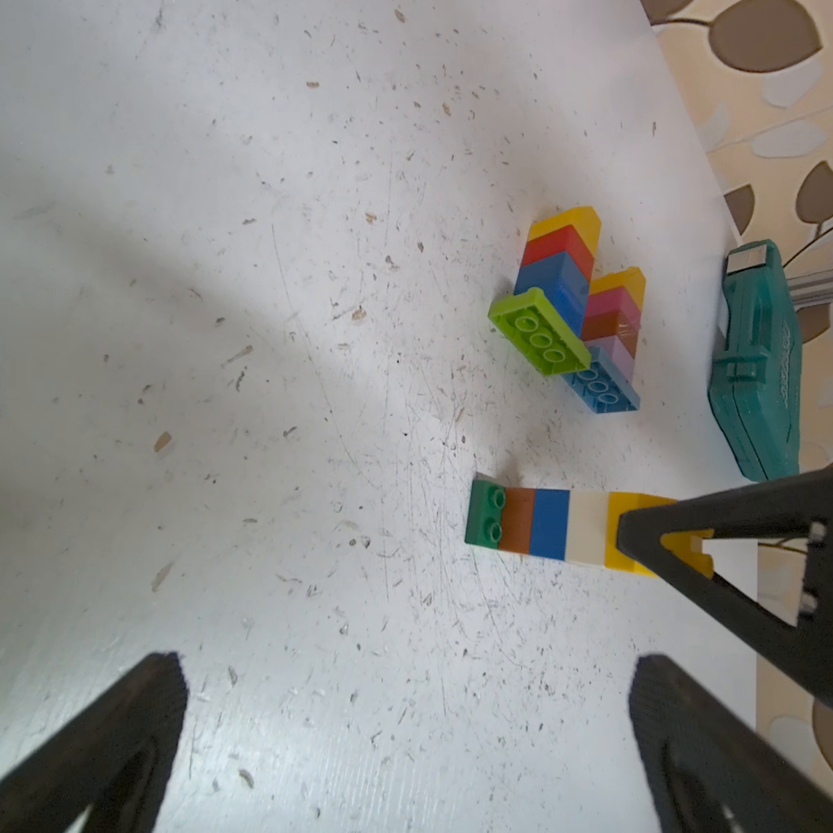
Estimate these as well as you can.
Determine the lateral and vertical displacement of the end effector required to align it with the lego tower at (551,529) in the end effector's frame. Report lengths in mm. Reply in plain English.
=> The gripper should go 70 mm to the right and 60 mm down.
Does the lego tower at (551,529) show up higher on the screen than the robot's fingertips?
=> Yes.
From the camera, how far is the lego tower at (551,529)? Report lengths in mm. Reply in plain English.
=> Somewhere near 225 mm.
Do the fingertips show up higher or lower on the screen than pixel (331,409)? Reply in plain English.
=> The fingertips are lower in the photo.
